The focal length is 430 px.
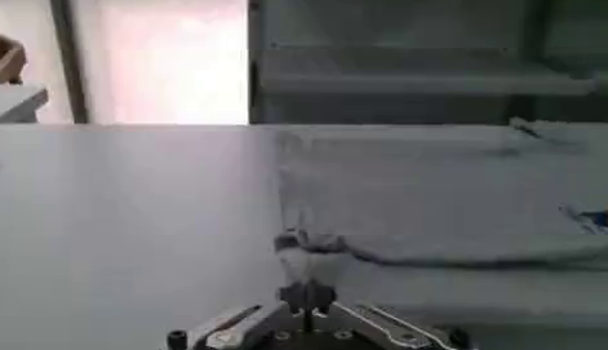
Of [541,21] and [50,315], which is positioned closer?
[50,315]

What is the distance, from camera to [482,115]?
1545 millimetres

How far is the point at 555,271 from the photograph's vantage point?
12.16 inches

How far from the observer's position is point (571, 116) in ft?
4.386

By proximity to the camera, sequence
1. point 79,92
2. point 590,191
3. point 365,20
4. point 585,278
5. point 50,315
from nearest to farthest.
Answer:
1. point 50,315
2. point 585,278
3. point 590,191
4. point 365,20
5. point 79,92

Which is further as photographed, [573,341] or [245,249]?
[245,249]

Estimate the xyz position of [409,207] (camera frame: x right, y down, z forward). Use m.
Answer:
(0.094, 0.029, 0.388)

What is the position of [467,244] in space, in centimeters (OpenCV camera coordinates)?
(12.5, 5.4, 33.2)

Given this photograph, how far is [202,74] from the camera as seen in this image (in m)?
1.612

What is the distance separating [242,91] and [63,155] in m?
1.223

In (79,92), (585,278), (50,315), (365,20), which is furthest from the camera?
(79,92)

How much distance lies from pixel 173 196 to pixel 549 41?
1.425 metres

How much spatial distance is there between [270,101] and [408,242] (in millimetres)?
1159

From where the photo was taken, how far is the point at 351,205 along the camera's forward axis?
38.5 centimetres

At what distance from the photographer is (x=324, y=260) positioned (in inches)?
11.84

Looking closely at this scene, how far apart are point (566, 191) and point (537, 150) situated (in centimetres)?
10.9

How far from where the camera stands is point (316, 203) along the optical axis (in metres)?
0.386

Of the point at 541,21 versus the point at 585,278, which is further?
the point at 541,21

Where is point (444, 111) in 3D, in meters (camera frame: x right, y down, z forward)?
(0.487, -0.219, 1.522)

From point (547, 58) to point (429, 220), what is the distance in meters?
1.294

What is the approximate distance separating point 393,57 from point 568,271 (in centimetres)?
109.9

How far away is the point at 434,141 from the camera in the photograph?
1.744 ft

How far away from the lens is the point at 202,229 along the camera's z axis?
33.8 cm
